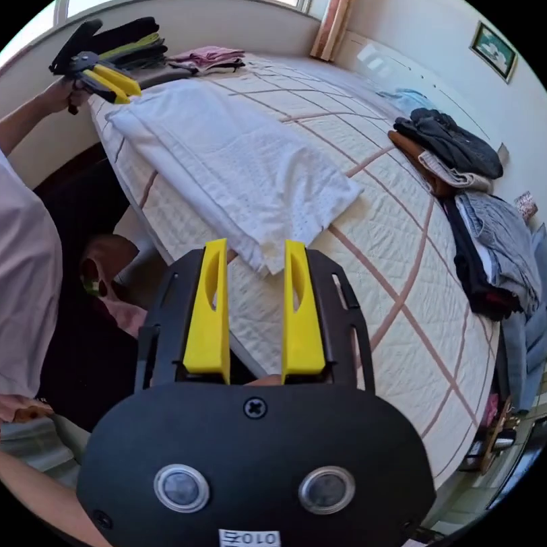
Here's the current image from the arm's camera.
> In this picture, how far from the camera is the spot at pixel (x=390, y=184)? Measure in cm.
Its depth is about 32.2 cm.
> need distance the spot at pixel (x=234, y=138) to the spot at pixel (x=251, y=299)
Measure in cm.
It comes to 25.2 cm.
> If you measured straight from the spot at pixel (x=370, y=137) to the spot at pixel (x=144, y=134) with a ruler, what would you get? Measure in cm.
Estimated: 55.1 cm.
